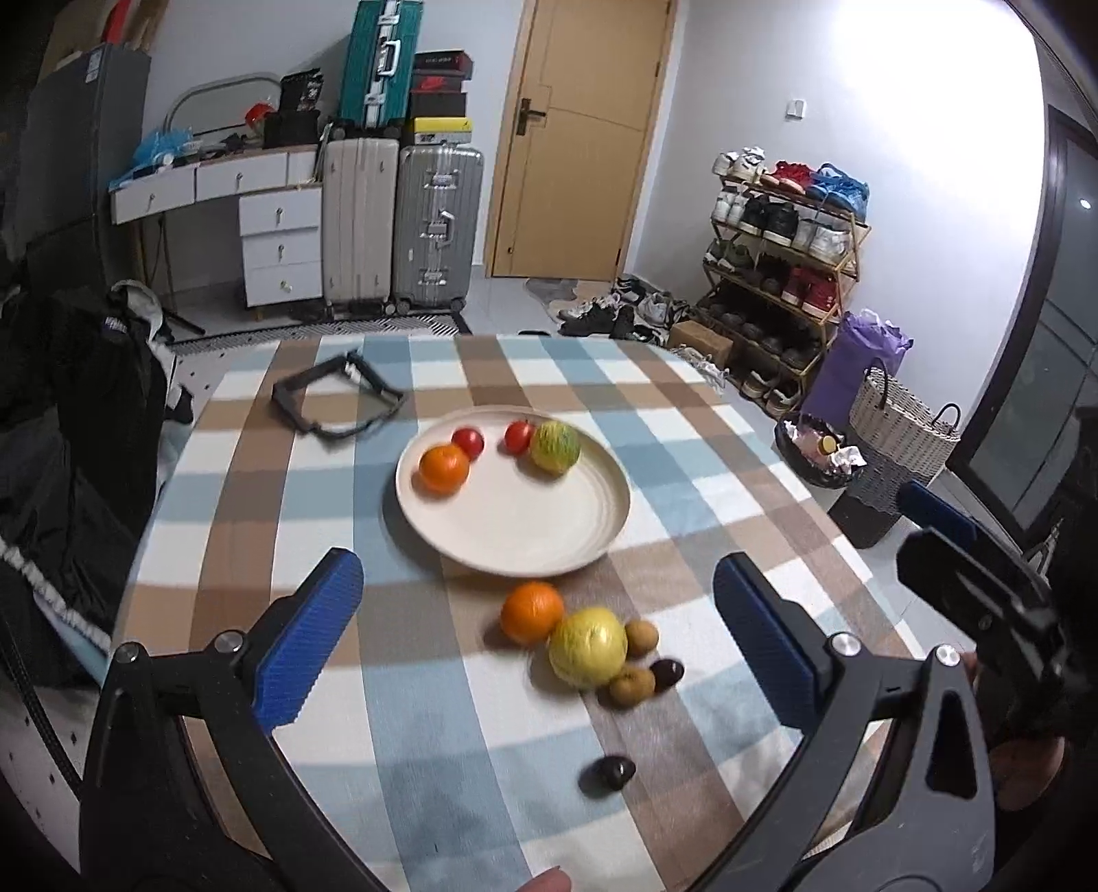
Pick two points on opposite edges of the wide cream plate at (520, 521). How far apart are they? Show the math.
Physical span ≈ 22.9 cm
Edge pixels: (410, 443), (612, 541)
Span in the image = √((612 - 410)² + (541 - 443)²) = 225 px
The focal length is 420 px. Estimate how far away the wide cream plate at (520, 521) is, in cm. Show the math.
Depth = focal length · physical span / span in the image = 420 · 22.9 / 225 = 42.7 cm
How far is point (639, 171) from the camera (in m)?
2.46
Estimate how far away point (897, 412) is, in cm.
90.5
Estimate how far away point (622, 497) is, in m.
0.42
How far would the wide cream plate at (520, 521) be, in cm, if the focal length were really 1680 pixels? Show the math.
Depth = focal length · physical span / span in the image = 1680 · 22.9 / 225 = 171.0 cm
